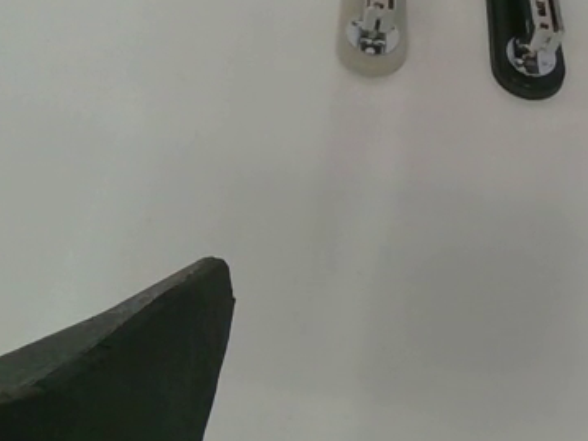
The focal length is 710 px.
<question>Which is nearest the camera out of point (156,328) and point (292,251)?</question>
<answer>Point (156,328) is nearer the lens.</answer>
<question>I need the depth offset of point (136,2) relative to point (420,281), please. Use cm.</question>
<answer>6.3 cm, approximately.</answer>
<question>i need the depth for point (343,110)
Use cm.</question>
<answer>It's roughly 35.7 cm from the lens.</answer>
